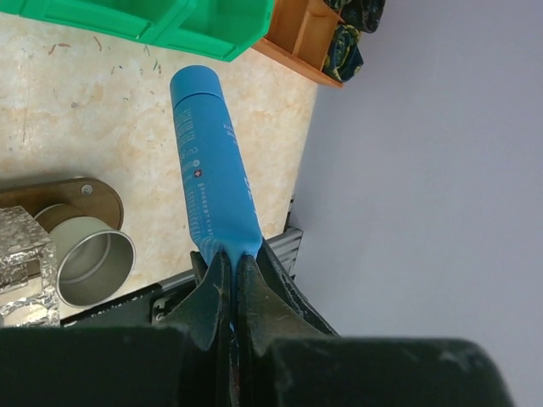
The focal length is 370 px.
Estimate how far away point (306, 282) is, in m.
0.826
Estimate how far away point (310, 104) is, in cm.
67.9
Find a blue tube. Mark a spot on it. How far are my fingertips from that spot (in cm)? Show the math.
Where the fingertips would meet: at (233, 251), depth ≈ 14.9 cm
Blue tube: at (215, 186), depth ≈ 16.3 cm
Ahead = object depth − fingertip depth = 16.3 − 14.9 = 1.4 cm
Right of the fingertips ≈ -0.8 cm
Down from the fingertips ≈ -2.7 cm
Total distance = √(ahead² + right² + down²) = √(1.4² + (-0.8)² + (-2.7)²) = 3.1 cm
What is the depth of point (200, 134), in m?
0.177
